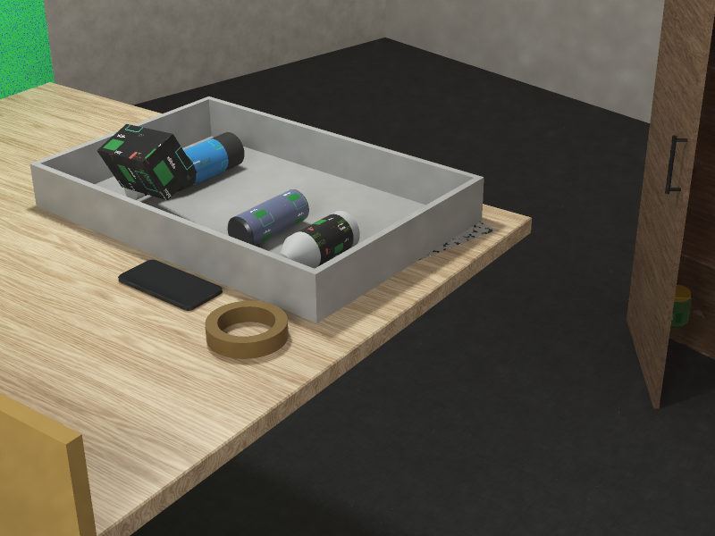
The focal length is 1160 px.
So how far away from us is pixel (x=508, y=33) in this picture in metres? 5.21
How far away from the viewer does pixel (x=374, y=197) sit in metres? 1.89
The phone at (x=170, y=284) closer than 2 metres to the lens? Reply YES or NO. YES
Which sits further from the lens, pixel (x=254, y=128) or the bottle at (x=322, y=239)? pixel (x=254, y=128)
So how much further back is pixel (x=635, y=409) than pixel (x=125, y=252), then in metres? 1.25
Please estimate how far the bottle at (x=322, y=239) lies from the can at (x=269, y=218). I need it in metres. 0.12
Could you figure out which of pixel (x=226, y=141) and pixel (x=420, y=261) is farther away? pixel (x=226, y=141)
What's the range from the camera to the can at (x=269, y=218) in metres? 1.73
